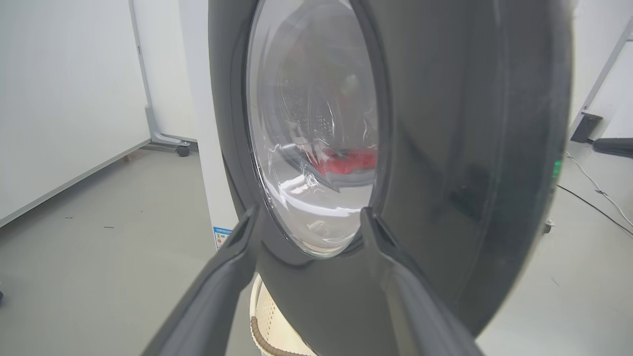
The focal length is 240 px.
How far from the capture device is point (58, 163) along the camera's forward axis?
0.775m

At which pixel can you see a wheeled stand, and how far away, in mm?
[167, 140], 1285 mm

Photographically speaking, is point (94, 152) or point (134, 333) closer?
point (134, 333)

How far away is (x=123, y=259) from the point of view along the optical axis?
656 millimetres

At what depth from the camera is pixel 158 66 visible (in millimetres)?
1080

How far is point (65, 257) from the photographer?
63.4cm

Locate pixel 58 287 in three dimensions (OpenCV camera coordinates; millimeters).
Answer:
(-640, 237, 556)

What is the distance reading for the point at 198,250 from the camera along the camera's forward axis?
2.366ft

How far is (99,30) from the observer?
830 mm

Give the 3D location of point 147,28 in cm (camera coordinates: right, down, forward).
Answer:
(-73.6, -69.7, 99.4)

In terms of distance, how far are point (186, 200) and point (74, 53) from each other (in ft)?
2.028

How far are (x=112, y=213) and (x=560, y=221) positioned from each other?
187.3cm

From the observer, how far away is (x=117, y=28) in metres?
0.906

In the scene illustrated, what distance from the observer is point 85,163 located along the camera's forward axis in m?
0.875

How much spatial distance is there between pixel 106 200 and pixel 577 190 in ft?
7.985

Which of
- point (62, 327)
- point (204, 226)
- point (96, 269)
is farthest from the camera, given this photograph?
point (204, 226)

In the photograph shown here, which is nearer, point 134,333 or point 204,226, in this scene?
point 134,333

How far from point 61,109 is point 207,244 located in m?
0.678
